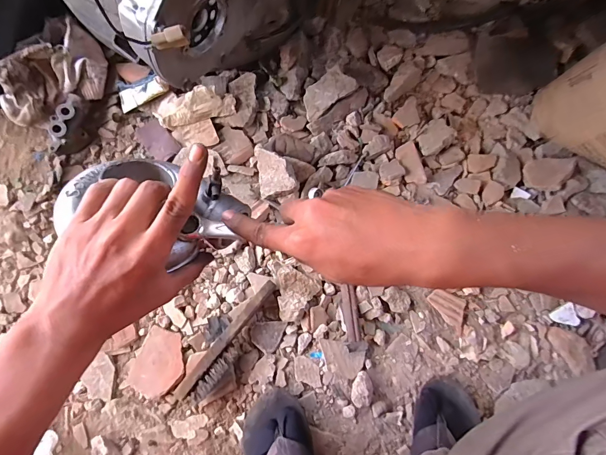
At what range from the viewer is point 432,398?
1.851 feet

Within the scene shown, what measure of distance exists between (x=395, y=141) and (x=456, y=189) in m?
0.151

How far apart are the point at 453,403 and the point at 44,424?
0.551 m

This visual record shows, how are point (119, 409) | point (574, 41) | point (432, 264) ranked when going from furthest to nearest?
point (574, 41), point (119, 409), point (432, 264)

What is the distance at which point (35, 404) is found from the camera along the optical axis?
0.706ft

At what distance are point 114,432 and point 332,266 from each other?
22.48 inches

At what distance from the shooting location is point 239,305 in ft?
2.054

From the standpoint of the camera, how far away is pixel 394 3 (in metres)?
0.742

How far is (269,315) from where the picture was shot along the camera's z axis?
63.4 cm

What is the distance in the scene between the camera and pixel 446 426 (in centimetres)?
54.1

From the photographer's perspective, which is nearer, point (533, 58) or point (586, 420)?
point (586, 420)

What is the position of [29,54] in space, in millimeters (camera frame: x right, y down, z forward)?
(-503, -317, 637)

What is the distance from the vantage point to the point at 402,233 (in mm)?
227

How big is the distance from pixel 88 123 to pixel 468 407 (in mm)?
883

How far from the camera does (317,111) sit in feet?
2.277

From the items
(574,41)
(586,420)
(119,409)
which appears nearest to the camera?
(586,420)

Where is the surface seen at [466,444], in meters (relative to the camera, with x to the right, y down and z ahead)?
(0.204, 0.271, 0.441)

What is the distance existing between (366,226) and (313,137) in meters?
0.499

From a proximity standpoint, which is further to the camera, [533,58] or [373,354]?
[533,58]

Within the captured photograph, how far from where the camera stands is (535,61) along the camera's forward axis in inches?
27.18

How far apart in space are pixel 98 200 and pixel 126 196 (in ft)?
0.067

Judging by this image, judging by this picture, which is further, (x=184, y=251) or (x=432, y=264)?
(x=184, y=251)

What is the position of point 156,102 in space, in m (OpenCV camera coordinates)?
(-0.302, -0.258, 0.718)
